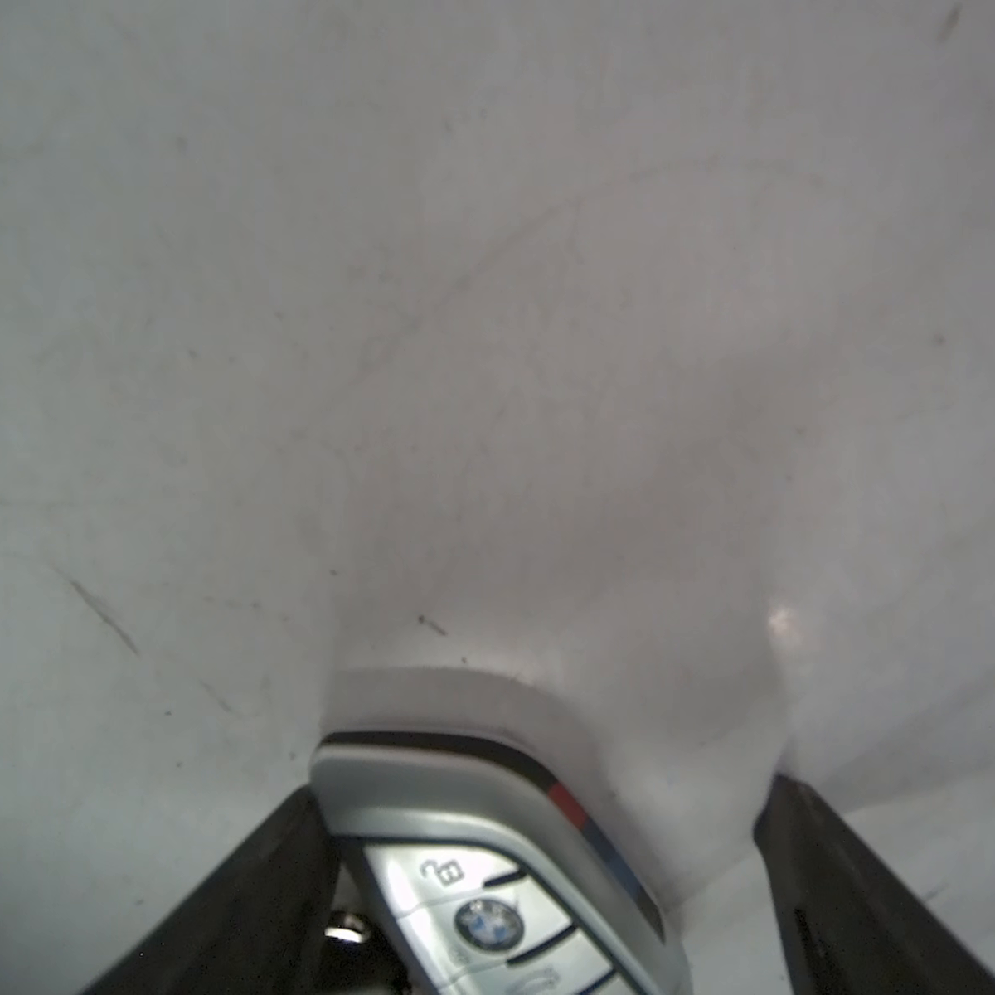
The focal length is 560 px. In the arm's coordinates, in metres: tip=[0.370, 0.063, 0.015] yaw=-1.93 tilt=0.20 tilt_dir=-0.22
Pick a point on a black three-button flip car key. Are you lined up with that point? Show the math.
Black three-button flip car key: pixel (433, 872)
Going straight down, the gripper lands at: (560, 814)
Offset right in the picture ≈ -0.019 m
Offset up in the picture ≈ 0.000 m
Picture right, in the arm's axes = (cos(yaw), sin(yaw)) = (cos(-1.93), sin(-1.93)) = (-0.352, -0.936)
Picture up, in the arm's axes = (-sin(yaw), cos(yaw)) = (0.936, -0.352)
Move = offset right * picture right + offset up * picture up = -0.019 * (-0.352, -0.936) + 0.000 * (0.936, -0.352) = (0.007, 0.018) m
New position = tip + move = (0.370, 0.063) + (0.007, 0.018) = (0.377, 0.081) m
Length of the move = sqrt(0.007^2 + 0.018^2) = 0.019 m
Lined up (within 0.02 m)? 0.019 < 0.02, so yes
